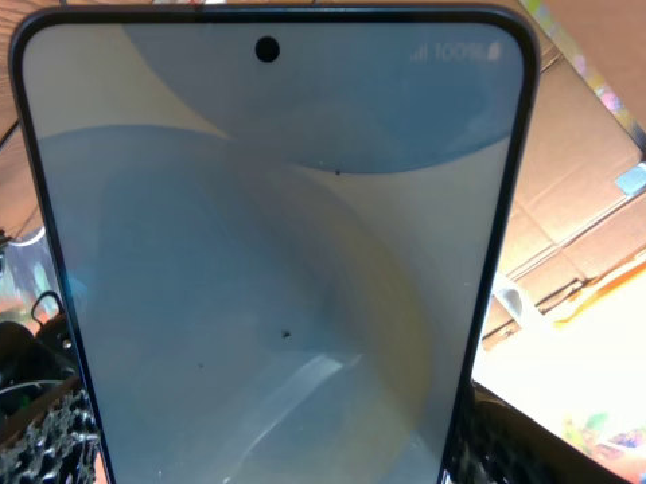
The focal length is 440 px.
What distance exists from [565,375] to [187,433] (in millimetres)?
1166

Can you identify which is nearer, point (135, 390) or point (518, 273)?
point (135, 390)

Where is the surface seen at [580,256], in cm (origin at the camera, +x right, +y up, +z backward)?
(52.2, -2.9, -93.7)

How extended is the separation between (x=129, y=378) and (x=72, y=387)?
0.01 meters

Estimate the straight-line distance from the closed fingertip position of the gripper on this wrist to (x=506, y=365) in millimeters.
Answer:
1083

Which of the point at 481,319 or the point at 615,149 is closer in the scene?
the point at 481,319

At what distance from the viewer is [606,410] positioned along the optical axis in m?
1.09

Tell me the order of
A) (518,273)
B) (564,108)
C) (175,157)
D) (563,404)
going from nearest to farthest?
(175,157) < (564,108) < (518,273) < (563,404)

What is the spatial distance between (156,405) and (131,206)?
0.134 feet

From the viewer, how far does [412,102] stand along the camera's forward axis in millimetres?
63

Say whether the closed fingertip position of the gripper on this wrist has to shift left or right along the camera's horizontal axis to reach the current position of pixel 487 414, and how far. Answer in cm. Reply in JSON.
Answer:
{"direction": "right", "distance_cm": 3.9}

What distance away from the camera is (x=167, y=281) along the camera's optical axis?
0.07 m

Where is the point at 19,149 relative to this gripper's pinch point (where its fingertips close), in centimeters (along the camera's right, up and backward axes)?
(-31.5, 13.3, -34.2)

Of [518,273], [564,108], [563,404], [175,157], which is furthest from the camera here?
[563,404]

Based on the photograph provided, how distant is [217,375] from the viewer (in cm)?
8.0

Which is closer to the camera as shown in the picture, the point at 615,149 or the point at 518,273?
the point at 615,149

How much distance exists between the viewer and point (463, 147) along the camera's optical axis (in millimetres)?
67

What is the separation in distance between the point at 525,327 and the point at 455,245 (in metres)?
1.05

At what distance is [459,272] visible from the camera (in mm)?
75

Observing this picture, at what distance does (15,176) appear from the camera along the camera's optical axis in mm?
477

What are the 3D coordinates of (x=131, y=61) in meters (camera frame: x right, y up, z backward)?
(-0.027, 0.025, -0.058)

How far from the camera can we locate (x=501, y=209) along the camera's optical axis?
0.234 ft

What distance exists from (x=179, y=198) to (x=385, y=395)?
0.173ft

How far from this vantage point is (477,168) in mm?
68

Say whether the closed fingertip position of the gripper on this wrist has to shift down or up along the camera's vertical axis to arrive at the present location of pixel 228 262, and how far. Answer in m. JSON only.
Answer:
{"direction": "up", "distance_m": 0.030}

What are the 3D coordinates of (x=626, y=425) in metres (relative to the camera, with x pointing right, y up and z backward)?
(0.726, -0.442, -1.112)
